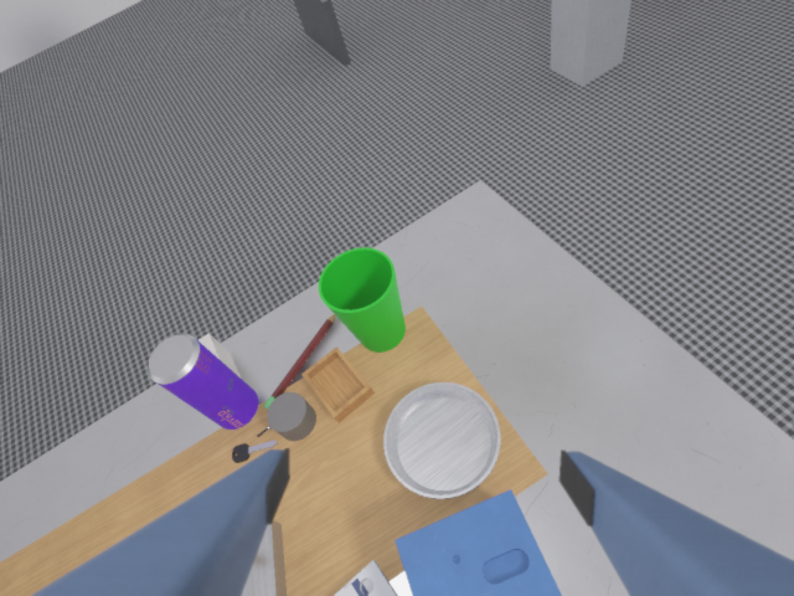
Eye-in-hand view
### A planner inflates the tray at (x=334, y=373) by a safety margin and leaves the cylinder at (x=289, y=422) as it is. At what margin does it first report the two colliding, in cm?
1.2cm

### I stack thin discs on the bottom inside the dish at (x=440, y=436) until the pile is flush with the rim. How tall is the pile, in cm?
1.6cm

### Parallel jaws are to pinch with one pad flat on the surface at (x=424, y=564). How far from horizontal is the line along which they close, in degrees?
90°

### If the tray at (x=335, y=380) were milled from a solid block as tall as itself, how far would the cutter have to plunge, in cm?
1.2cm

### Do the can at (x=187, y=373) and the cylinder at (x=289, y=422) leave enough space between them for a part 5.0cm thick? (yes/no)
no

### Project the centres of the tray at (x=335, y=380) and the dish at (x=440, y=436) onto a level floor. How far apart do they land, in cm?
13.6cm

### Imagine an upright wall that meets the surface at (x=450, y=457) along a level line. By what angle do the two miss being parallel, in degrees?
90°

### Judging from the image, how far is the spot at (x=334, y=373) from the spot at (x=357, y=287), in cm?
10.1cm

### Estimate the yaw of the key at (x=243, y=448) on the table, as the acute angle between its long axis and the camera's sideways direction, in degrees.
11°

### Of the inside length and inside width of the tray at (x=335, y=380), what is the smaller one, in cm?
4.1cm

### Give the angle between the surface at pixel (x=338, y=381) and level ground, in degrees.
0°

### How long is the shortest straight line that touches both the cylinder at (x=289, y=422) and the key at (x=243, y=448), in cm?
0.8cm

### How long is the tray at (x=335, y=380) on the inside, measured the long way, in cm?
6.0cm

